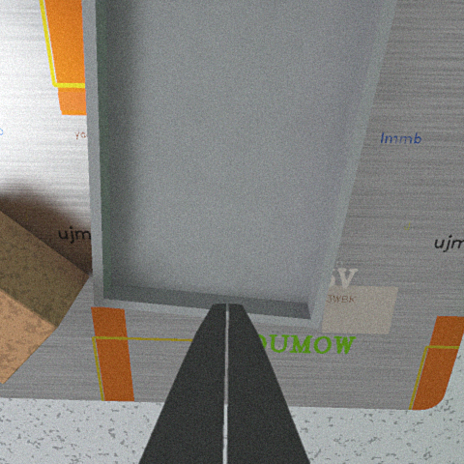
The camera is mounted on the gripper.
jaw alignment to the tray located at (225, 149): Left: 0.2cm and up: 3.4cm
Image up/down needed from the gripper's centerline for the spot at pixel (318, 37): Up
left/right shift for the spot at pixel (178, 171): Left: 3.0cm
lateral correction for the spot at pixel (318, 37): Right
the tray located at (225, 149) along-axis distance ahead of gripper: 11.0cm
